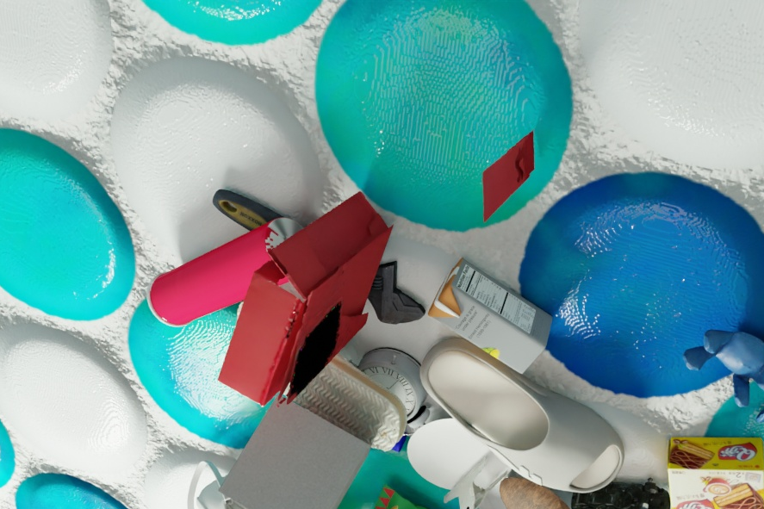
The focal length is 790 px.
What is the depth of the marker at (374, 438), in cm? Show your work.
Edges: (309, 410), (402, 423)
Physical span across the view ~ 12.1 cm
Span in pixels = sqrt((402 - 309)**2 + (423 - 410)**2) = 94 px
Distance from the camera = focal length * physical span / span in pixels = 790 * 12.1 / 94 = 101.7 cm
